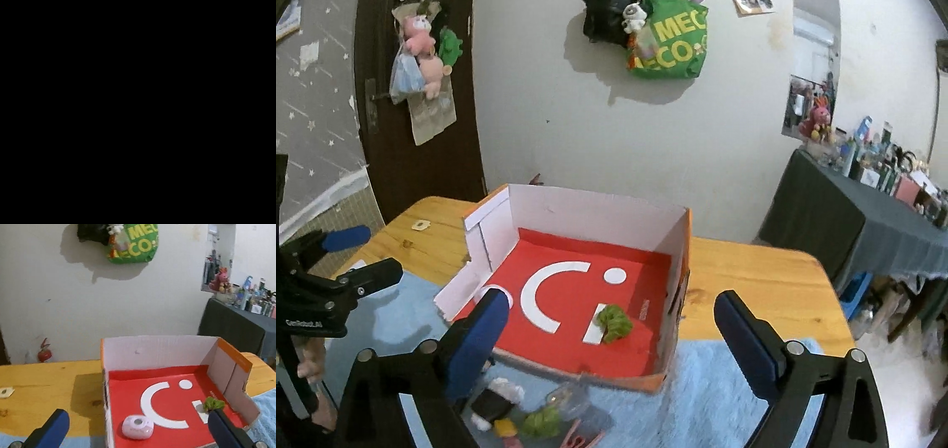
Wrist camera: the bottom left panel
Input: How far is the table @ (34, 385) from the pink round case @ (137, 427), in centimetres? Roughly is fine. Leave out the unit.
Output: 28
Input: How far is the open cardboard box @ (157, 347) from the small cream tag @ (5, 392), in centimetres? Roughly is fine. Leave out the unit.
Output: 39
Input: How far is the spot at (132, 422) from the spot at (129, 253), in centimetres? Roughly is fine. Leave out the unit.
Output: 102
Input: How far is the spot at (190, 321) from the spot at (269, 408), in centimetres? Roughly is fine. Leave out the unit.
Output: 120
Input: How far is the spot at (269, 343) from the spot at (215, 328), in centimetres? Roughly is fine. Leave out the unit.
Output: 49
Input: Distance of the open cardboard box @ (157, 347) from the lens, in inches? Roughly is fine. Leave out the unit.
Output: 15
